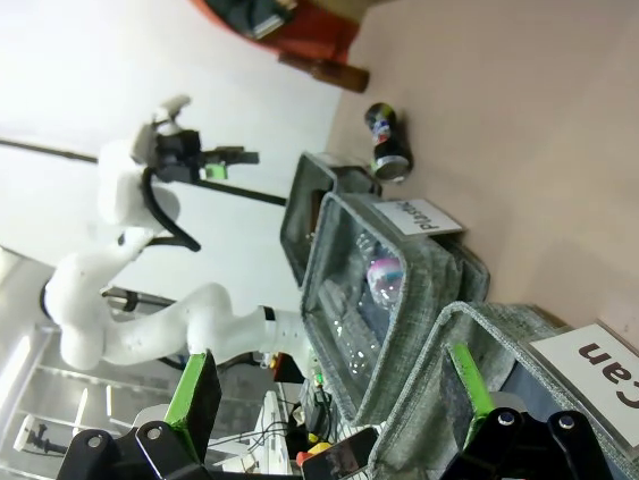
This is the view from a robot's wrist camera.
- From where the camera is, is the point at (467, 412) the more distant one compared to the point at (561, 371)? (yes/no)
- no
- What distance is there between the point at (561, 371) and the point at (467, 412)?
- Roughly 16 cm in a straight line.
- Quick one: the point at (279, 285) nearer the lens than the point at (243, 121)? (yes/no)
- no
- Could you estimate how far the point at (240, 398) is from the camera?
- 375 cm.
